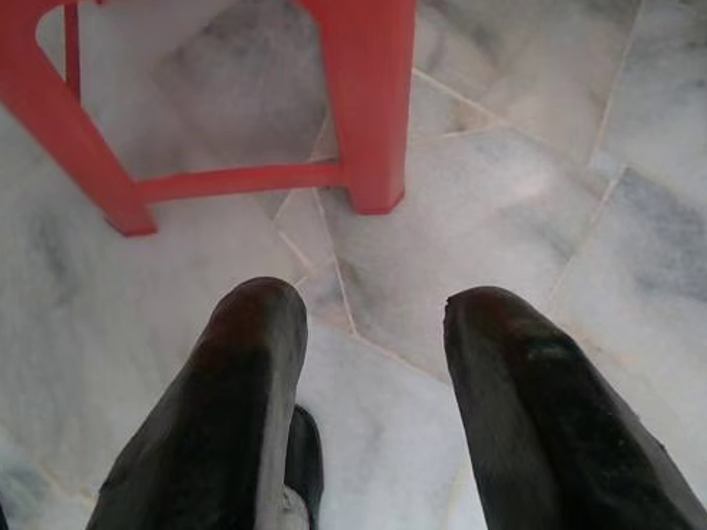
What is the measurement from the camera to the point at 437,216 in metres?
0.689

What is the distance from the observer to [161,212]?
2.220 ft

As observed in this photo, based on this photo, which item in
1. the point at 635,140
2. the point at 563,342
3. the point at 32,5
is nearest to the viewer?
the point at 563,342

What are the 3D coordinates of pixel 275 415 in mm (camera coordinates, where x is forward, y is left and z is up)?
(70, 9, -18)

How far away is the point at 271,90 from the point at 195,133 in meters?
0.105

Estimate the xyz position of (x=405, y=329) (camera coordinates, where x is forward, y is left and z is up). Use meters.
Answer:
(0.667, -0.059, -0.073)

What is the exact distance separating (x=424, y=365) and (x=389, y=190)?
20.2 cm

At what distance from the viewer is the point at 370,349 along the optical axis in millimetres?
662

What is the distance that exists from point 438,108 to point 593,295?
28.9 cm

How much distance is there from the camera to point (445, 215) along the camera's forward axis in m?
0.689

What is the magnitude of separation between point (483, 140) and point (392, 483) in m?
0.412

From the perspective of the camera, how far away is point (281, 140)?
693 millimetres

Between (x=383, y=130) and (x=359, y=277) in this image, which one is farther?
(x=359, y=277)

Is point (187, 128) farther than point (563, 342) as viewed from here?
Yes

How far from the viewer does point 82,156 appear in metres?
0.461

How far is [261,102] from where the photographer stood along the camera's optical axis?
2.296 ft

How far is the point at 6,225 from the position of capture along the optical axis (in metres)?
0.671

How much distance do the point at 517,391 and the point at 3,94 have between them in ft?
1.311

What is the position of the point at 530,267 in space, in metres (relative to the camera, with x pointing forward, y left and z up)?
(0.684, -0.207, -0.003)

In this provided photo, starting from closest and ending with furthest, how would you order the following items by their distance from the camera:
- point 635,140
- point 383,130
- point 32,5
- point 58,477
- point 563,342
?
point 563,342 < point 32,5 < point 383,130 < point 58,477 < point 635,140

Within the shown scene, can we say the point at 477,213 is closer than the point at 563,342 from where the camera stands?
No

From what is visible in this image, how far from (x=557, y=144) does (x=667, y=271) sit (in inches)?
7.83

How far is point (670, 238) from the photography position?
0.696 meters
